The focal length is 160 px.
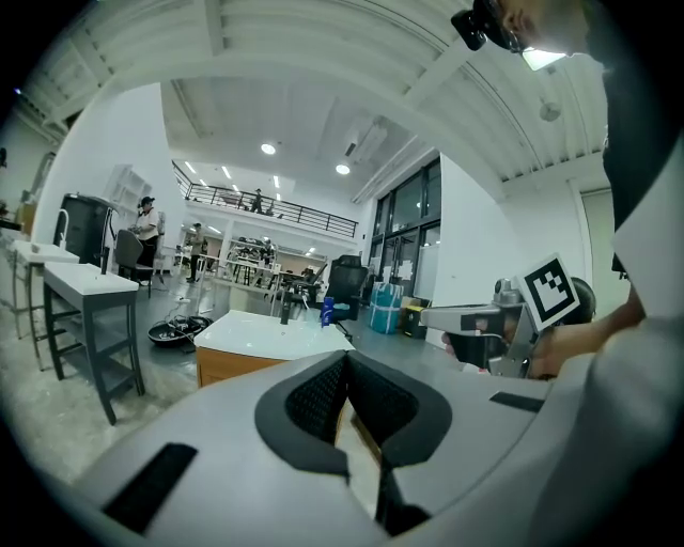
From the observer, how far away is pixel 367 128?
11.801 feet

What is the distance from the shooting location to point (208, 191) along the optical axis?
483.8cm

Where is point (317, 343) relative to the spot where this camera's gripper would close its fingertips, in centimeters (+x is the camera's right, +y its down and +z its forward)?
(-11.8, 25.6, 55.4)

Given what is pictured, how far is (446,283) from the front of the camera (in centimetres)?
252.6

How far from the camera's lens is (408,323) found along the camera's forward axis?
2713 millimetres

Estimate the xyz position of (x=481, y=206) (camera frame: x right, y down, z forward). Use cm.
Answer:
(222.5, -106.6, 202.6)

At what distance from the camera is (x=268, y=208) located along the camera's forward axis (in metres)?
5.740

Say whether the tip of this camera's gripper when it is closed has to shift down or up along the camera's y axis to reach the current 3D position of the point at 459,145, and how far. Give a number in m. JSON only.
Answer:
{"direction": "up", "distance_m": 1.367}

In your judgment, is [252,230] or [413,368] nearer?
[413,368]

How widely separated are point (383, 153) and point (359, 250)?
11.840 ft

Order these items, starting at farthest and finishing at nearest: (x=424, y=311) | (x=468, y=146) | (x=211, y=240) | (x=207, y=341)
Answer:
1. (x=211, y=240)
2. (x=468, y=146)
3. (x=207, y=341)
4. (x=424, y=311)

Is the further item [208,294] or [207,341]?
[208,294]

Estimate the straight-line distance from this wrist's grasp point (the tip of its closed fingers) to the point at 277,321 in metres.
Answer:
0.801

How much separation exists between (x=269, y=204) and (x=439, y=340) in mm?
6951

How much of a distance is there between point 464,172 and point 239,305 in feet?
14.571

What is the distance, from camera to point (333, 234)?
245.39 inches

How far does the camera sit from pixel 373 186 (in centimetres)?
552.8

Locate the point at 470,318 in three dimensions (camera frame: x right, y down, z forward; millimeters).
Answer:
(141, 51, 148)

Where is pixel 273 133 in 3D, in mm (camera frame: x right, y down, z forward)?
(-2370, -4724, 4175)

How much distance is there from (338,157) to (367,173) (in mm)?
1268

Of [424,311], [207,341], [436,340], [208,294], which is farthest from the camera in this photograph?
[208,294]

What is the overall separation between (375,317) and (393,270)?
213.2 cm

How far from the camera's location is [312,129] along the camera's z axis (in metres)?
4.107

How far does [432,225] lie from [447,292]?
1.819 metres

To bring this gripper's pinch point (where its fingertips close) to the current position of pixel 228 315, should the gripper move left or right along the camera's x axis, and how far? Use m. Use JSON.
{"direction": "left", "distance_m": 0.567}

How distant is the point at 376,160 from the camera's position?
16.372 feet

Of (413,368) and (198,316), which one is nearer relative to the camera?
(198,316)
